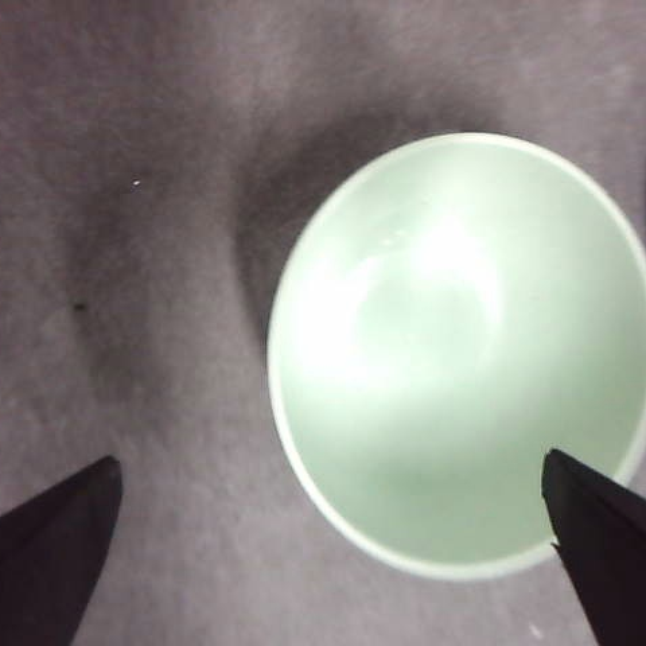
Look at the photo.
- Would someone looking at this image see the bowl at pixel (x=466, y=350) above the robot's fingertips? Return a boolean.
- True
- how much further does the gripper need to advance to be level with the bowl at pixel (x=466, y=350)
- 11.8 cm
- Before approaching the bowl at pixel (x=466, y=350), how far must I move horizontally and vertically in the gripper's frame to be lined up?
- 5.1 cm to the right and 2.4 cm down
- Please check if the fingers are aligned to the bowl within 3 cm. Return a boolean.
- False
